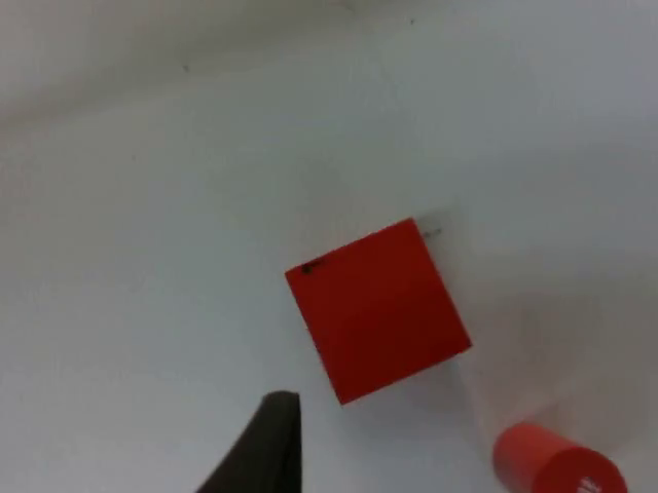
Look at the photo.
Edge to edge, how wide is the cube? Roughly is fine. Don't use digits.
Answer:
five centimetres
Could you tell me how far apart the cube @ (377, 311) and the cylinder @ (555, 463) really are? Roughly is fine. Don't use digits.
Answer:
seven centimetres
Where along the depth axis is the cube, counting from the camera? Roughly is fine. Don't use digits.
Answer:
twenty-one centimetres
